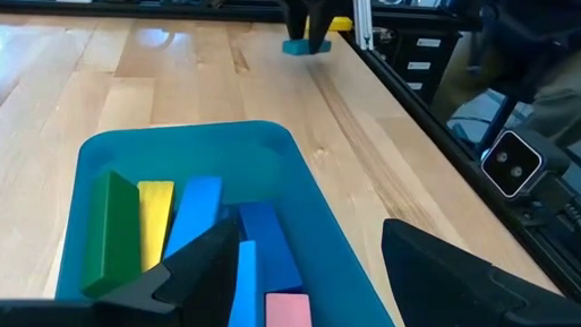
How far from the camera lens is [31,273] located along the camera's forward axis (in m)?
0.209

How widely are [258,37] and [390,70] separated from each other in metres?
0.199

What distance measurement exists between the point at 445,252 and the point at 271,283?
0.140m

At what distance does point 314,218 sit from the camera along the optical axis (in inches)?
8.25

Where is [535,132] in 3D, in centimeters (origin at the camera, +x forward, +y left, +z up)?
(30.7, -19.7, 2.4)

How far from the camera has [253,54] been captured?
0.503 meters

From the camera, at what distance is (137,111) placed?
0.359 meters

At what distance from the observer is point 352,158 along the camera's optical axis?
0.346m

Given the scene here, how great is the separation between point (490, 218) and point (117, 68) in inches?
16.46

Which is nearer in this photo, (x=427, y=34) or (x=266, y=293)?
(x=266, y=293)

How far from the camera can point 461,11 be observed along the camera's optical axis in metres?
0.678

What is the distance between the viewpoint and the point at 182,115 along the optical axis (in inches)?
14.29

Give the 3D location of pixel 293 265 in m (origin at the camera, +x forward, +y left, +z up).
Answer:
(0.217, -0.002, -0.061)

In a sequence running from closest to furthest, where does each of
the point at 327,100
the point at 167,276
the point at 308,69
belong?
the point at 167,276 < the point at 327,100 < the point at 308,69

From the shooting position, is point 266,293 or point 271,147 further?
point 271,147

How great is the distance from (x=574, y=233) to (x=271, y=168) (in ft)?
0.730

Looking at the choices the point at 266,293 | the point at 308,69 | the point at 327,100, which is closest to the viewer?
the point at 266,293

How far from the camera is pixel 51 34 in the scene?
0.473 meters

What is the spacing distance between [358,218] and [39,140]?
0.278 metres

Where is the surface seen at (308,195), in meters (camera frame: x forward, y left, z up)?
(0.216, -0.010, -0.019)

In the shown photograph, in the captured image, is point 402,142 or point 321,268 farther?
point 402,142

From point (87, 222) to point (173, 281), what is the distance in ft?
0.448

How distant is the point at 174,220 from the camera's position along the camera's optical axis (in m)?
0.204
